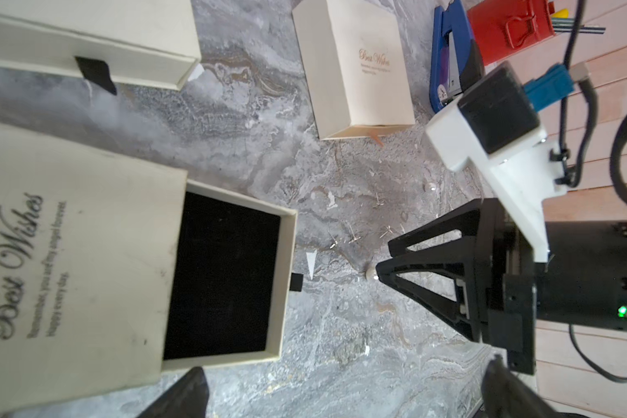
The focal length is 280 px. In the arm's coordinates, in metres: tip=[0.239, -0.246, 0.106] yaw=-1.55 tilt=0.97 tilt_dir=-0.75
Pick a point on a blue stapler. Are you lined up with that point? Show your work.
Blue stapler: at (457, 68)
Spot straight below the gripper: (251, 340)
Offset right in the image: about 0.244 m
Offset up in the image: about 0.259 m
Image right, in the arm's axes = (cos(yaw), sin(yaw)) = (cos(-1.55), sin(-1.55)) = (0.021, -1.000)
Image up, in the arm's axes = (-sin(yaw), cos(yaw)) = (1.000, 0.021)
Move = offset right * image right + offset up * image up = 0.244 * (0.021, -1.000) + 0.259 * (1.000, 0.021) = (0.264, -0.239) m
Goal = tip + move = (0.239, -0.246) + (0.264, -0.239) = (0.503, -0.485) m
Length of the move = sqrt(0.264^2 + (-0.239)^2) = 0.356 m
Lined up (within 0.02 m)? 0.356 >= 0.02, so no
